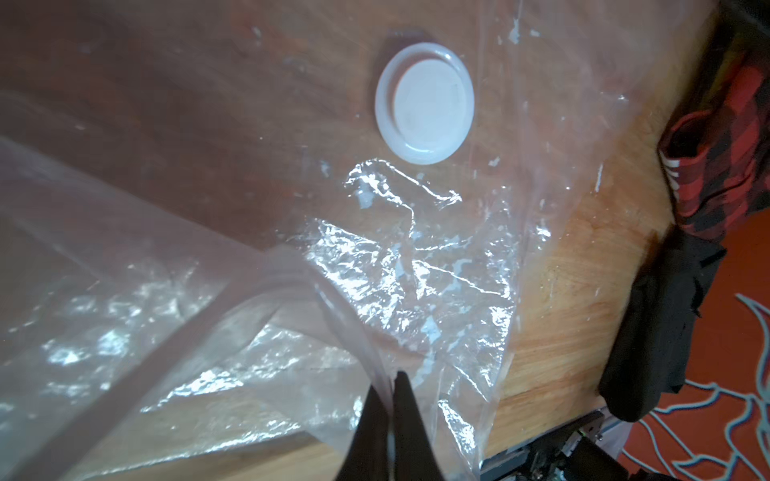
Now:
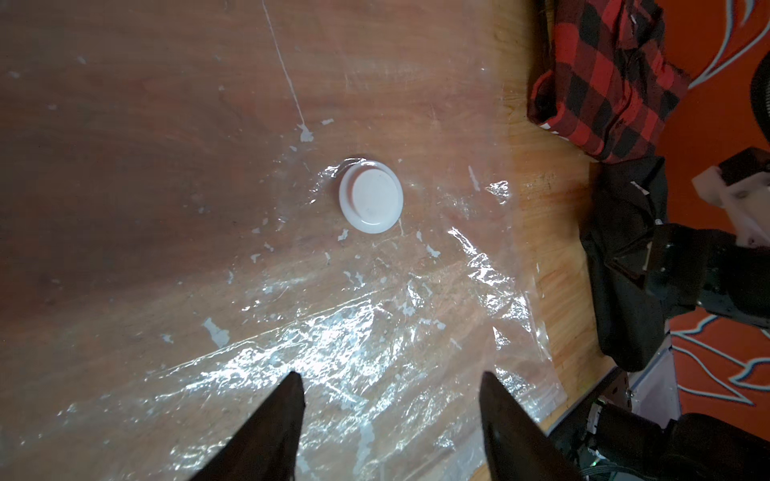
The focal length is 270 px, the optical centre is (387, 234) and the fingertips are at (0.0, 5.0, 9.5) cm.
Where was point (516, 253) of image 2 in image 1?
[587, 270]
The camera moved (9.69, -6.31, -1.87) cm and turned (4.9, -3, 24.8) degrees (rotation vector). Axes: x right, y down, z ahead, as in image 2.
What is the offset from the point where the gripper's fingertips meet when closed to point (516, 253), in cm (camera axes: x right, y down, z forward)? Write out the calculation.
Same point in image 1: (587, 270)
Lens distortion: small
Corrected for the turn = (587, 270) rotated by (-4.9, 3, -24.8) degrees = (611, 200)
Disparity in x = 611 − 516 = 95 px
Pixels from centre = 611 − 387 = 224 px
Depth = (focal length × move right − pixels from centre × move ahead) ÷ disparity = (270 × 9.69 − 224 × (-1.87)) ÷ 95 = (2616.3 − (-418.88)) ÷ 95 = 3035.18 ÷ 95 = 31.9 cm
Right of the camera ≈ 15.2 cm
Down from the camera ≈ 2.1 cm
From the fingertips = (right, down, depth) − fingertips = (15.2, 2.1, 31.9) − (0.0, 5.0, 9.5) = (15.2, -2.9, 22.4) cm
If I closed now, would that point be between the fingertips? no
